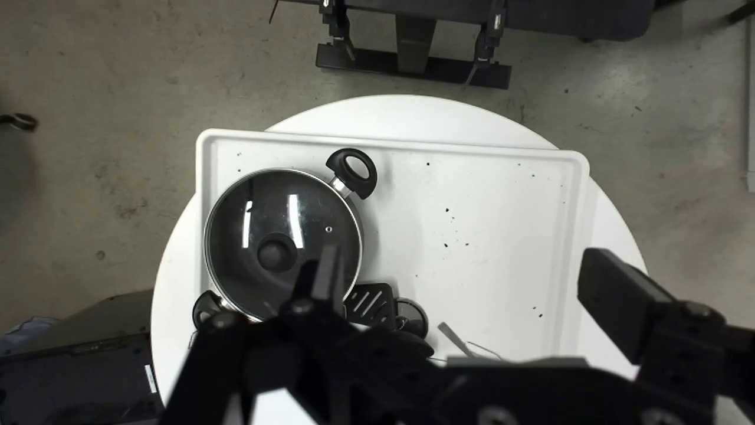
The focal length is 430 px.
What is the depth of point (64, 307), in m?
1.682
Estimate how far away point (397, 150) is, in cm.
72.2
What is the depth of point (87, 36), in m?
1.548
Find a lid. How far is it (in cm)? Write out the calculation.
Location: (281, 216)
Endpoints: (208, 267), (349, 207)
Size in the image = √((349 - 208)² + (267 - 207)²) = 153 px
Actual size ≈ 23.8 cm
Depth = focal length × actual size / size in the image = 430 × 23.8 / 153 = 66.9 cm
